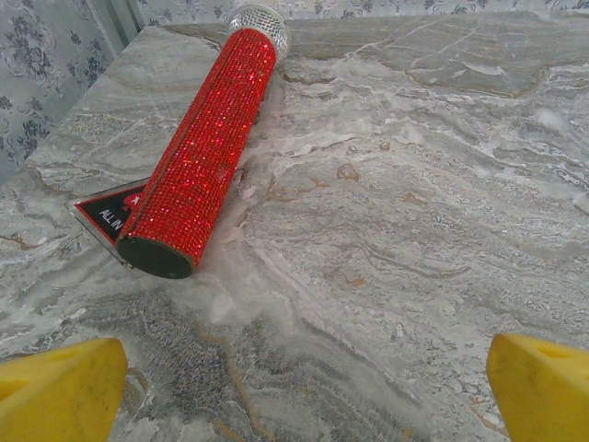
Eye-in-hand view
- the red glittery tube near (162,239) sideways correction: 62 millimetres left.
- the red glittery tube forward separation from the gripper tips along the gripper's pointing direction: 71 millimetres.
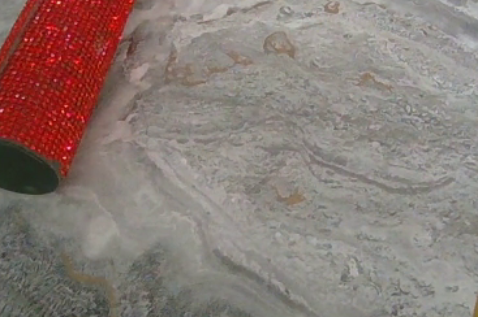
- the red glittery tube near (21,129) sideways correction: 61 millimetres left.
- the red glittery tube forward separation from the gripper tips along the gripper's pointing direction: 74 millimetres.
